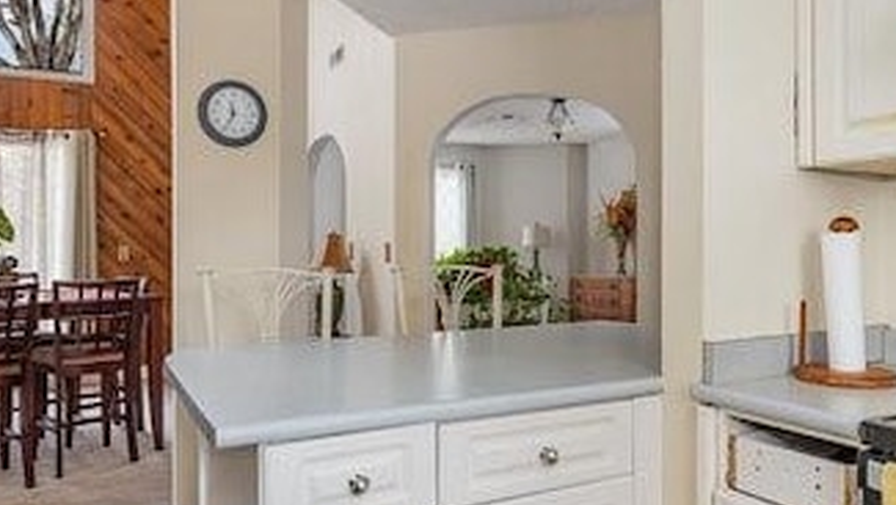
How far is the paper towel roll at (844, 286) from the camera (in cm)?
154.5
